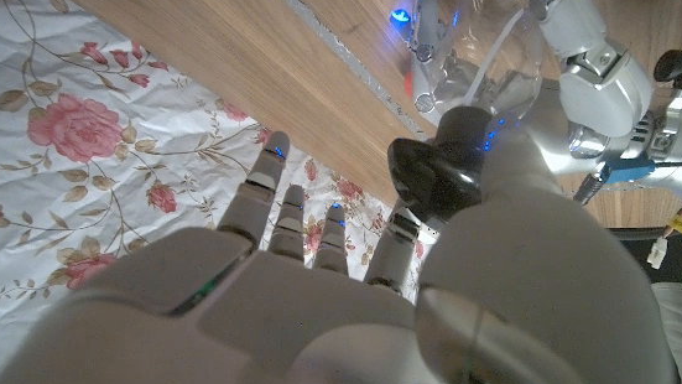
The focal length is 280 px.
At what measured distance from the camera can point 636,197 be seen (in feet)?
1.517

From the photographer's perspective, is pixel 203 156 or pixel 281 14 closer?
pixel 281 14

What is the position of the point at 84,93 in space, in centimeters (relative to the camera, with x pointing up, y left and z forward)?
(11.9, 33.7, 40.9)

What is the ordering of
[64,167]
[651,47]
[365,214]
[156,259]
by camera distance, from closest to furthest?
1. [156,259]
2. [651,47]
3. [64,167]
4. [365,214]

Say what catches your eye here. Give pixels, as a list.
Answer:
- bottle [493, 41]
- black cap [435, 175]

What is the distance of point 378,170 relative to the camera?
0.626 m

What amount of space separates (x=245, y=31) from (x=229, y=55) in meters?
0.059

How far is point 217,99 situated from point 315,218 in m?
0.275

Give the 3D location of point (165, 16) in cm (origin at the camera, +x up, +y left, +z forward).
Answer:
(20.5, 22.1, 38.7)

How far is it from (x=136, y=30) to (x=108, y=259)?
294 mm

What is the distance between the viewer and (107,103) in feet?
1.389

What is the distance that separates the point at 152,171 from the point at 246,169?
0.139 meters

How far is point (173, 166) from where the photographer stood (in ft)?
1.541

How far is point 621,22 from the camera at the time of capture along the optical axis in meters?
0.237

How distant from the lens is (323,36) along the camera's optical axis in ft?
1.132

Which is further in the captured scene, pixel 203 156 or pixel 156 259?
pixel 203 156

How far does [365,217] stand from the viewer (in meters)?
0.724

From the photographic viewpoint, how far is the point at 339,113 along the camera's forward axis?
0.472 m
